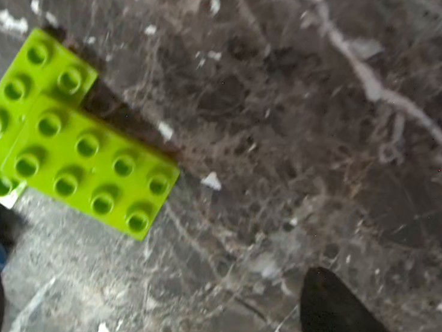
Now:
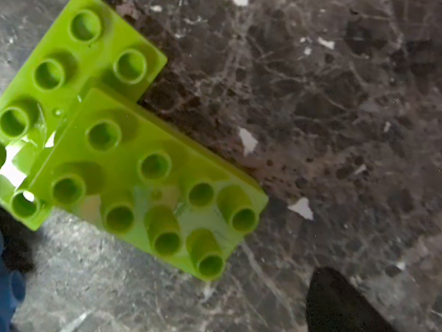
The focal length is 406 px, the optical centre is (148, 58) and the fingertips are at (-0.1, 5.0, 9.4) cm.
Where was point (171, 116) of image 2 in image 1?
[108, 117]
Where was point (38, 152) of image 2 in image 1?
[6, 143]
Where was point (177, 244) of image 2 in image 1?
[108, 208]
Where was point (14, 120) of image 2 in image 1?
out of view
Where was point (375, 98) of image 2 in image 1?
[255, 92]
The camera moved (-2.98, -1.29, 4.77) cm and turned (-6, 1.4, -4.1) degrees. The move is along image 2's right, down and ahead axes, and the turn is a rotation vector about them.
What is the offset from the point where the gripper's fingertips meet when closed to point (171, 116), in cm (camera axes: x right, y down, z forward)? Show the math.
Match in image 1: (108, 117)
Lens distortion: small
With the camera's turn undone = (108, 117) rotated by (6, -1.4, 4.1) degrees = (96, 71)
Shift in x = 96 − 171 = -75 px
Pixels from centre = 96 − 148 = -52 px
Depth = (focal length × move right − pixels from centre × move ahead) ÷ shift = (406 × (-2.98) − (-52) × 4.77) ÷ (-75) = (-1209.88 − (-248.04)) ÷ (-75) = -961.84 ÷ (-75) = 12.8 cm
Right of the camera = (x − centre x) × depth ÷ focal length = (171 − 148) × 12.8 ÷ 406 = 0.7 cm
Down from the camera = (y − centre y) × depth ÷ focal length = (116 − 58) × 12.8 ÷ 406 = 1.8 cm
Offset = (right, down, depth) − fingertips = (0.7, 1.8, 12.8) − (-0.1, 5.0, 9.4) = (0.8, -3.2, 3.4) cm
If I closed now, would that point be between the fingertips? no
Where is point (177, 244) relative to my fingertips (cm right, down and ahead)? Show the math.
Match in image 1: (108, 208)
Lens distortion: small
With the camera's turn undone = (108, 208) rotated by (6, -1.4, 4.1) degrees = (91, 158)
Shift in x = 91 − 177 = -86 px
Pixels from centre = 91 − 148 = -57 px
Depth = (focal length × move right − pixels from centre × move ahead) ÷ shift = (406 × (-2.98) − (-57) × 4.77) ÷ (-86) = (-1209.88 − (-271.89)) ÷ (-86) = -937.99 ÷ (-86) = 10.9 cm
Right of the camera ≈ 0.8 cm
Down from the camera ≈ 4.7 cm
Offset = (right, down, depth) − fingertips = (0.8, 4.7, 10.9) − (-0.1, 5.0, 9.4) = (0.9, -0.3, 1.5) cm
If I closed now, would that point be between the fingertips? maybe
